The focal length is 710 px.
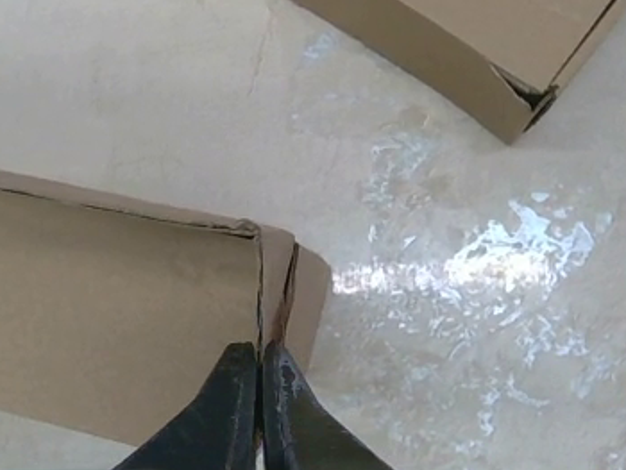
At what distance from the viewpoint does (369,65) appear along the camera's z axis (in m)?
0.38

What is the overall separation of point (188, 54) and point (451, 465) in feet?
0.83

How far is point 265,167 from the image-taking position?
373 millimetres

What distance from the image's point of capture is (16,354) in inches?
7.07

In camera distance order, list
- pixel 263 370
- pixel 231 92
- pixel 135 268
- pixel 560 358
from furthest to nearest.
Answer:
pixel 231 92 > pixel 560 358 > pixel 135 268 > pixel 263 370

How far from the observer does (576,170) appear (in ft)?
1.19

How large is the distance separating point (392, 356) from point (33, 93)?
0.24 meters

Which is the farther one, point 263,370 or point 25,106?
point 25,106

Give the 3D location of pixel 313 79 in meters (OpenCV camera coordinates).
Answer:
(0.000, -0.082, 0.378)

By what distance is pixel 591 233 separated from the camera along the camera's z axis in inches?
14.15

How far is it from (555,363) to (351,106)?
16.6 centimetres

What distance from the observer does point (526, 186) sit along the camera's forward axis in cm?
36.4

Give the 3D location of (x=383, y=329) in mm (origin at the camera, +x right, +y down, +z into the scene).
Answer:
(35, 48, 358)

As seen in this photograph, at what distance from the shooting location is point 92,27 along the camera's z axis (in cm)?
38.9

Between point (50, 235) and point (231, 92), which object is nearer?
point (50, 235)

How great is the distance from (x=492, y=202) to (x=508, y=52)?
0.08 m

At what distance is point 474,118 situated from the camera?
368 mm

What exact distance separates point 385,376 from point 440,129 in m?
0.13

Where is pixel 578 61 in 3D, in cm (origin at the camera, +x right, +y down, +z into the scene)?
(11.2, -7.3, 30.8)

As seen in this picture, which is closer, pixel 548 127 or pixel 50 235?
pixel 50 235

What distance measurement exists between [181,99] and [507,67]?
0.17 metres

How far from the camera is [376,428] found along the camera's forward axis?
35.1 centimetres

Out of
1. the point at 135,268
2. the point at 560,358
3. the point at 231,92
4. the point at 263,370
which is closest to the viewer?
the point at 263,370
